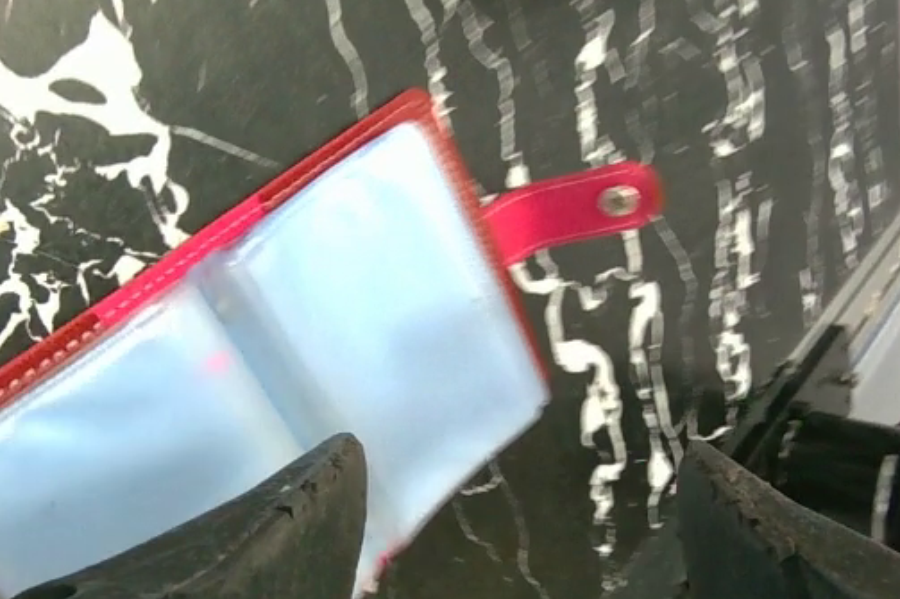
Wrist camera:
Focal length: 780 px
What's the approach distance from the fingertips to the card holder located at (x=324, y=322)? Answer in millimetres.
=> 42 mm
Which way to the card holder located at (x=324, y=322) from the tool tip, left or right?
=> left
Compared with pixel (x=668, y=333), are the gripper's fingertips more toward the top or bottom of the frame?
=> bottom
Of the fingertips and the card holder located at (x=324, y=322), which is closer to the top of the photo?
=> the card holder located at (x=324, y=322)
